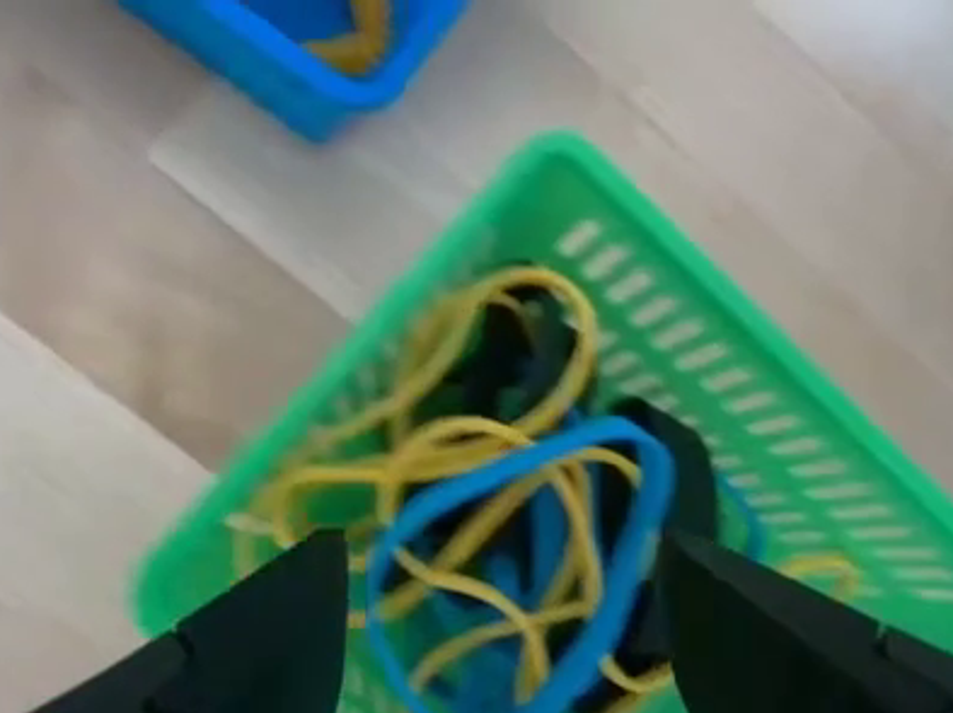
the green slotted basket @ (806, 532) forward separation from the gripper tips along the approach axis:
7.0 cm
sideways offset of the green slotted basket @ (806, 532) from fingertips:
7.7 cm right
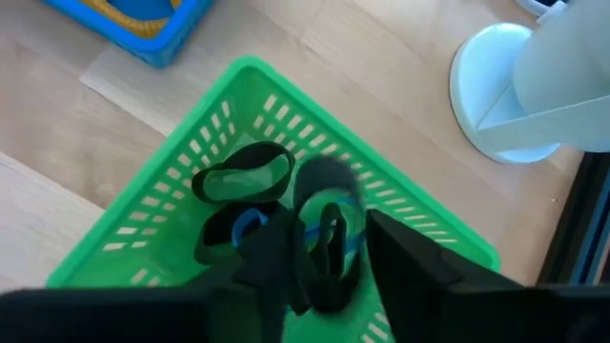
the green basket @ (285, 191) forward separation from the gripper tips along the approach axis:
4.6 cm
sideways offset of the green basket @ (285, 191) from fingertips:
2.0 cm left
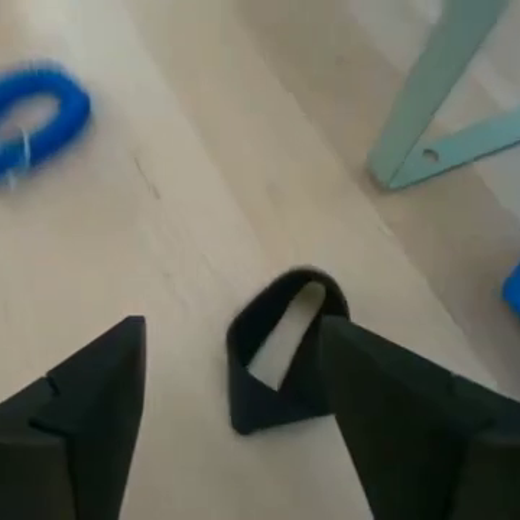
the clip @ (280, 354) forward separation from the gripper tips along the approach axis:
3.6 cm
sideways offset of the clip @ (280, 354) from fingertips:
1.7 cm right
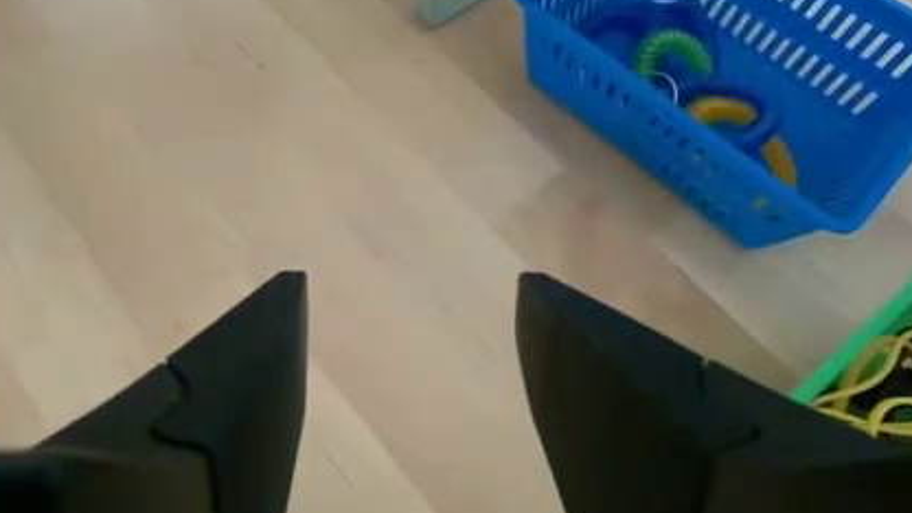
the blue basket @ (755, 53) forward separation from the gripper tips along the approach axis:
24.4 cm
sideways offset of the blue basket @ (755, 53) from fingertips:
18.1 cm right
